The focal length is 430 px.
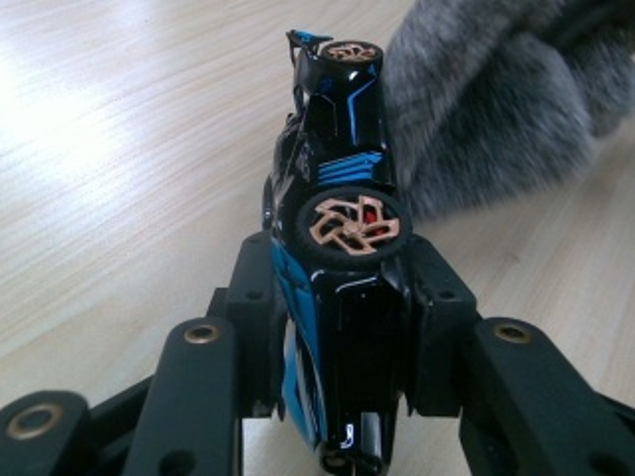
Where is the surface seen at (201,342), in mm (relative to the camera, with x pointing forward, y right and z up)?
(68, -19, -17)

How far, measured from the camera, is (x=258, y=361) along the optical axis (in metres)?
0.077

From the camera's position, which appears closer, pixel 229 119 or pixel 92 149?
pixel 92 149

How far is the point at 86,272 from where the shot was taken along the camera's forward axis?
0.529 feet

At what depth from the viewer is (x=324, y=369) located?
0.079 meters

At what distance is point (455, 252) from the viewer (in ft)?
0.603

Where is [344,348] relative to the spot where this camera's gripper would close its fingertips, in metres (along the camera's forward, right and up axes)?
(-0.036, 0.002, -0.012)

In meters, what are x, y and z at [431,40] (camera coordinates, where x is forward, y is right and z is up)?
(0.136, 0.035, 0.062)

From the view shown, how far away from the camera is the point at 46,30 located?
29.6 centimetres

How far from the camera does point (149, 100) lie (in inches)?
9.60

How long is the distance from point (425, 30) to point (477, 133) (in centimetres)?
3.8

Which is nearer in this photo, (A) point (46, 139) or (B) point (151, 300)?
(B) point (151, 300)

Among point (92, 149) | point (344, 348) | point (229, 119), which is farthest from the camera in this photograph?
point (229, 119)

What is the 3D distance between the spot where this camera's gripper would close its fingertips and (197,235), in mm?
84

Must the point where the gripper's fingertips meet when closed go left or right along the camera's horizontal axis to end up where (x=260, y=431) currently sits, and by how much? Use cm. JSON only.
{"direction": "left", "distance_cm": 2.0}

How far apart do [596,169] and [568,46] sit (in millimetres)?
114

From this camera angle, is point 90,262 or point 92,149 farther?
point 92,149

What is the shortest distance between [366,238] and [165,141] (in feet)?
0.563

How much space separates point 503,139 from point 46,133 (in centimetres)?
21.6

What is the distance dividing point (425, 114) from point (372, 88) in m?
0.031

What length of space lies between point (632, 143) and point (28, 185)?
1.035ft

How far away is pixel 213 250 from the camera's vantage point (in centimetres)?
17.3

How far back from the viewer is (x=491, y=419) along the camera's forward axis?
6.5 centimetres

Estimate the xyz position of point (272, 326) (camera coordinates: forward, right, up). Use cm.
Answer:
(7.8, -0.8, -1.6)

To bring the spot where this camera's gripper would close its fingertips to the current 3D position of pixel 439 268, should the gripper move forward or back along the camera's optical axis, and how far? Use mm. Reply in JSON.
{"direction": "back", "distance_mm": 28}

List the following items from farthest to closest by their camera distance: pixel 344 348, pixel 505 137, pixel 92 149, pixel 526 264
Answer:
pixel 92 149 → pixel 526 264 → pixel 505 137 → pixel 344 348

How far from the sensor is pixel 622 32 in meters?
0.141
